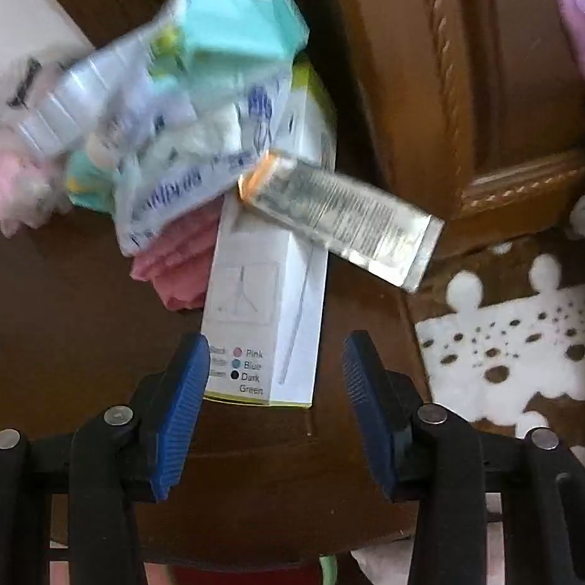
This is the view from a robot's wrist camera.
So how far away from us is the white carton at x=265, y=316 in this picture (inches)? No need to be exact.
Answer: I'd say 7 in.
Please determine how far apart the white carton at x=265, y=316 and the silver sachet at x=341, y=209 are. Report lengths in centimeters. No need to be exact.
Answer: Around 6 cm, point to point.
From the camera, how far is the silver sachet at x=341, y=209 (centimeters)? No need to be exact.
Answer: That's 18 cm.
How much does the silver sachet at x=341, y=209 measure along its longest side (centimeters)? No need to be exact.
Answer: It comes to about 10 cm.
